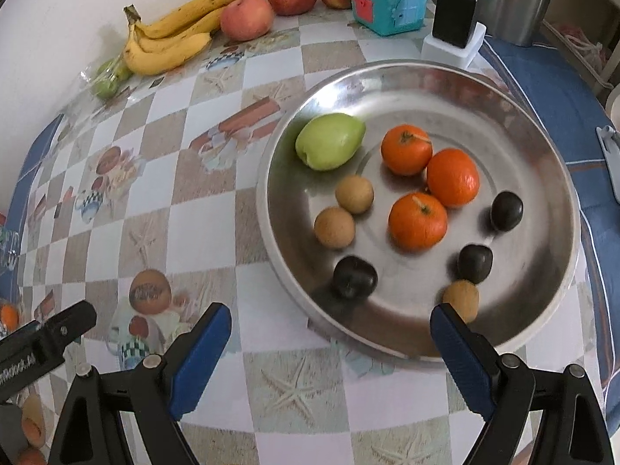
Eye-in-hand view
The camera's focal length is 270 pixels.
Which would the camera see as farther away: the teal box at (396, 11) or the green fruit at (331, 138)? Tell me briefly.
The teal box is the farther one.

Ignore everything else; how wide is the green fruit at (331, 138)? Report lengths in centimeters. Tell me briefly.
Around 3.9 centimetres, I'd say.

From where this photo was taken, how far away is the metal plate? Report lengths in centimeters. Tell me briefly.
19.9 centimetres.

